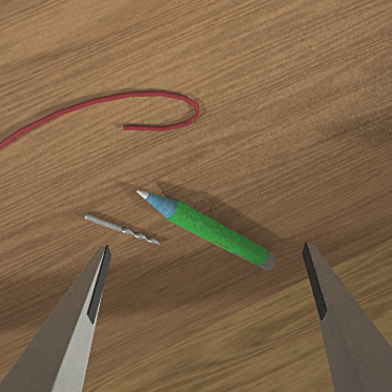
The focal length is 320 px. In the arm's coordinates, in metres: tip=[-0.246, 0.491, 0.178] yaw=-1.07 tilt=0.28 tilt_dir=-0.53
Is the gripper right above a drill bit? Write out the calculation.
Drill bit: at (119, 228)
Where the gripper would land: (174, 153)
Gap right in the image ≈ -0.041 m
Gap up in the image ≈ -0.050 m
Image right, in the arm's axes = (cos(yaw), sin(yaw)) = (cos(-1.07), sin(-1.07)) = (0.480, -0.877)
Image up, in the arm's axes = (-sin(yaw), cos(yaw)) = (0.877, 0.480)
Move = gap right × image right + gap up × image up = -0.041 × (0.480, -0.877) + (-0.050) × (0.877, 0.480) = (-0.064, 0.012) m
New position = tip + move = (-0.246, 0.491) + (-0.064, 0.012) = (-0.310, 0.503) m
Length of the move = √((-0.064)² + 0.012²) = 0.065 m
Lined up (within 0.02 m)? 0.065 ≥ 0.02, so no
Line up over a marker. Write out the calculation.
Marker: at (210, 230)
Where the gripper would land: (174, 153)
Gap right in the image ≈ 0.020 m
Gap up in the image ≈ -0.057 m
Image right, in the arm's axes = (cos(yaw), sin(yaw)) = (cos(-1.07), sin(-1.07)) = (0.480, -0.877)
Image up, in the arm's axes = (-sin(yaw), cos(yaw)) = (0.877, 0.480)
Move = gap right × image right + gap up × image up = 0.020 × (0.480, -0.877) + (-0.057) × (0.877, 0.480) = (-0.040, -0.045) m
New position = tip + move = (-0.246, 0.491) + (-0.040, -0.045) = (-0.286, 0.446) m
Length of the move = √((-0.040)² + (-0.045)²) = 0.060 m
Lined up before the move (within 0.02 m)? 0.060 ≥ 0.02, so no
